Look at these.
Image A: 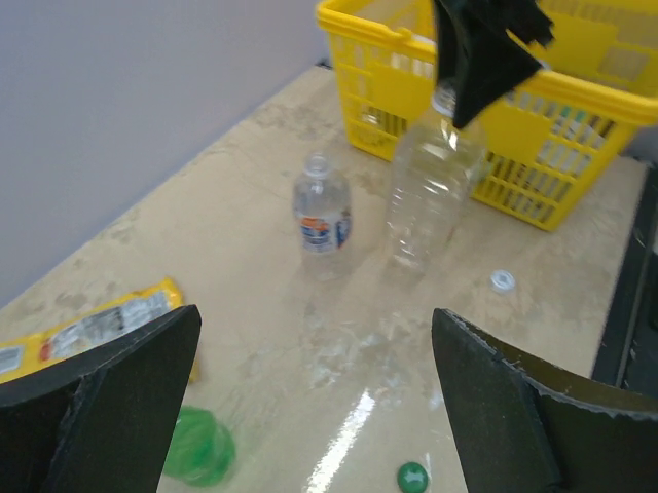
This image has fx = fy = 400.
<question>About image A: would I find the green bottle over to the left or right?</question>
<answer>left</answer>
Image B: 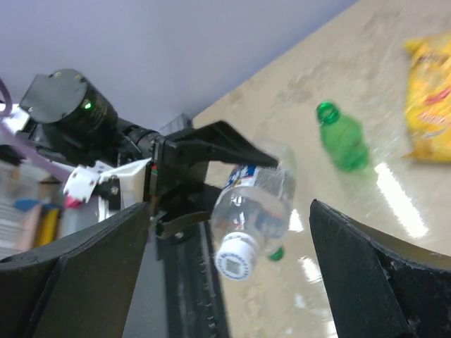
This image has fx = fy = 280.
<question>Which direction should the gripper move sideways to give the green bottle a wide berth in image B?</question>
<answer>left</answer>
